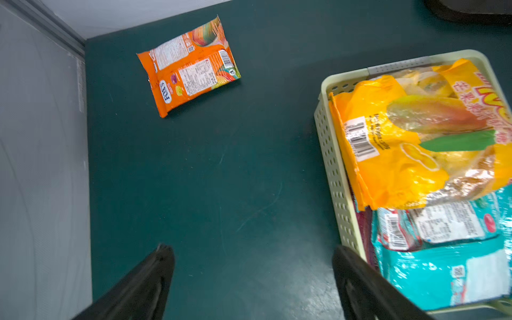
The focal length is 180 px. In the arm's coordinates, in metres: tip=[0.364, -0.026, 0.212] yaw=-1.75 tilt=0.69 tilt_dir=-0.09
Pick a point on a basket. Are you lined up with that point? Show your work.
Basket: at (340, 82)
Where the gripper would land if lowered straight down: (263, 216)
Error right in the image ≈ 0.109 m
Error up in the image ≈ 0.168 m
Image right, in the arm's axes = (cos(yaw), sin(yaw)) = (cos(-1.75), sin(-1.75)) = (-0.178, -0.984)
Image up, in the arm's axes = (-sin(yaw), cos(yaw)) = (0.984, -0.178)
Move = error right × image right + error up × image up = 0.109 × (-0.178, -0.984) + 0.168 × (0.984, -0.178) = (0.146, -0.137) m
Goal = tip + move = (0.364, -0.026) + (0.146, -0.137) = (0.510, -0.163) m
Distance to move = √(0.146² + (-0.137)²) = 0.200 m
Lined up (within 0.02 m)? 0.200 ≥ 0.02, so no
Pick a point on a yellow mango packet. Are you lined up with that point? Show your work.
Yellow mango packet: at (424, 127)
Where the gripper would land if lowered straight down: (263, 216)
Error right in the image ≈ 0.165 m
Error up in the image ≈ 0.091 m
Image right, in the arm's axes = (cos(yaw), sin(yaw)) = (cos(-1.75), sin(-1.75)) = (-0.178, -0.984)
Image up, in the arm's axes = (-sin(yaw), cos(yaw)) = (0.984, -0.178)
Move = error right × image right + error up × image up = 0.165 × (-0.178, -0.984) + 0.091 × (0.984, -0.178) = (0.060, -0.179) m
Goal = tip + move = (0.364, -0.026) + (0.060, -0.179) = (0.424, -0.205) m
Distance to move = √(0.060² + (-0.179)²) = 0.189 m
Lined up (within 0.02 m)? 0.189 ≥ 0.02, so no
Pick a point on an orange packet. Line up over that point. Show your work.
Orange packet: at (191, 64)
Where the gripper would land if lowered straight down: (263, 216)
Error right in the image ≈ -0.124 m
Error up in the image ≈ 0.249 m
Image right, in the arm's axes = (cos(yaw), sin(yaw)) = (cos(-1.75), sin(-1.75)) = (-0.178, -0.984)
Image up, in the arm's axes = (-sin(yaw), cos(yaw)) = (0.984, -0.178)
Move = error right × image right + error up × image up = -0.124 × (-0.178, -0.984) + 0.249 × (0.984, -0.178) = (0.267, 0.078) m
Goal = tip + move = (0.364, -0.026) + (0.267, 0.078) = (0.631, 0.052) m
Distance to move = √(0.267² + 0.078²) = 0.278 m
Lined up before the move (within 0.02 m)? 0.278 ≥ 0.02, so no
